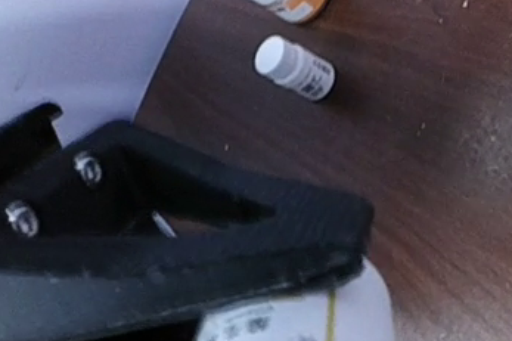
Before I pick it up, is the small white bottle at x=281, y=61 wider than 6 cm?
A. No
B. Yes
A.
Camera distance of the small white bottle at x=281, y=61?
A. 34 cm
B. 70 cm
A.
